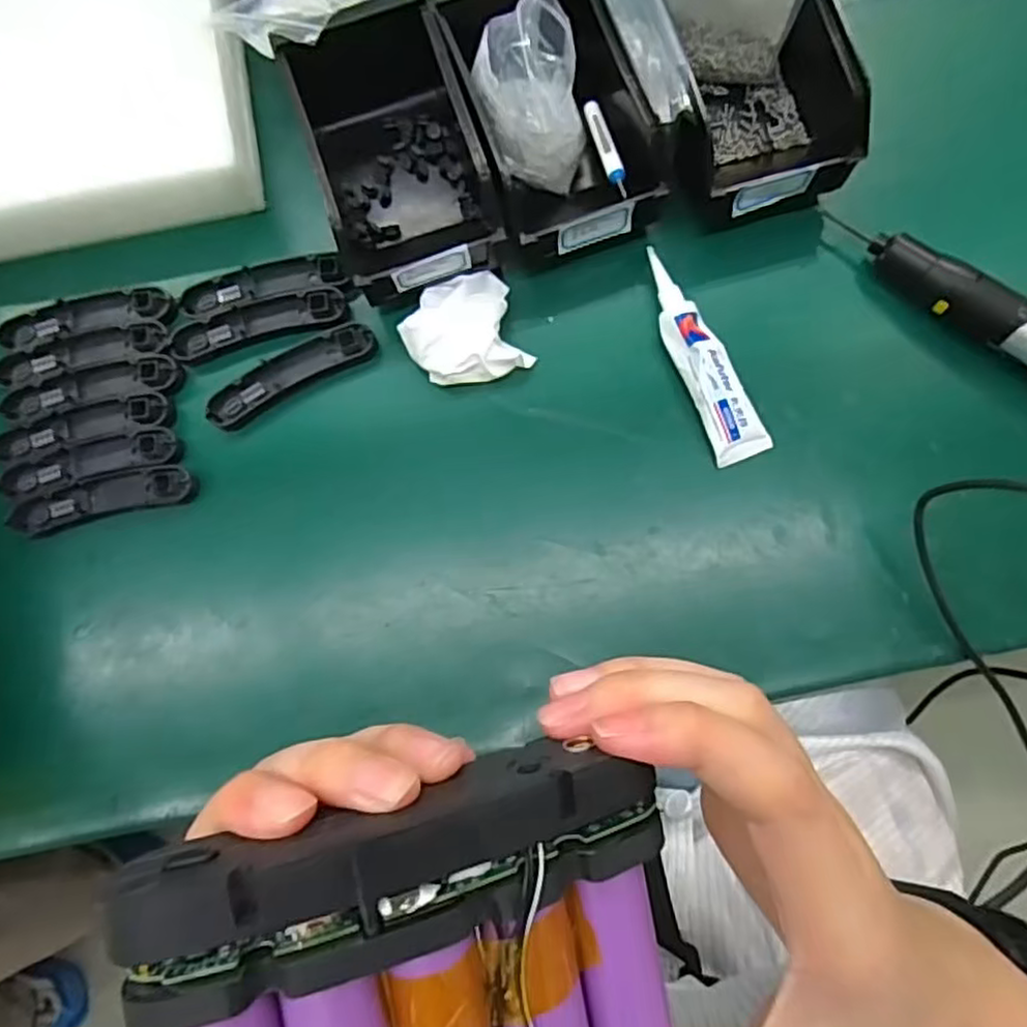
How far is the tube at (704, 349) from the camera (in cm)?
46.1
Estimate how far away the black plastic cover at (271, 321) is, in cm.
48.8
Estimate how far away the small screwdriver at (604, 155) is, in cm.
46.7
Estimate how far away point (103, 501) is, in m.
0.461
